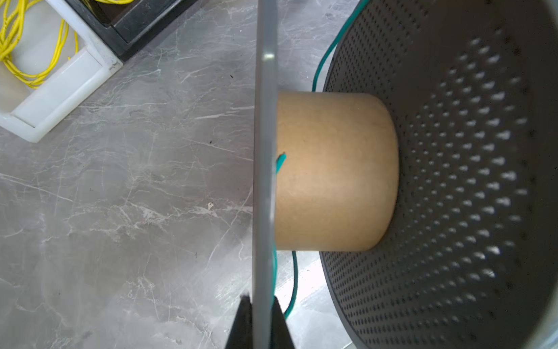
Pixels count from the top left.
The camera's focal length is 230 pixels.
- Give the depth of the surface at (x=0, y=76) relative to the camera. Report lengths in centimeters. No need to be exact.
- 21 centimeters
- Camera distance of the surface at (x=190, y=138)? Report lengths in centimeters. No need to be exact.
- 24 centimeters
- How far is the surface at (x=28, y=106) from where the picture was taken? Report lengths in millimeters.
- 197 millimeters
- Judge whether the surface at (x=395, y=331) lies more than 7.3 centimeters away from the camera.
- yes
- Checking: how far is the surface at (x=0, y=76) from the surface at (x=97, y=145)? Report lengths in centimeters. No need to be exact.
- 11 centimeters
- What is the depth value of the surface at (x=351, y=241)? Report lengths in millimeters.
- 114 millimeters
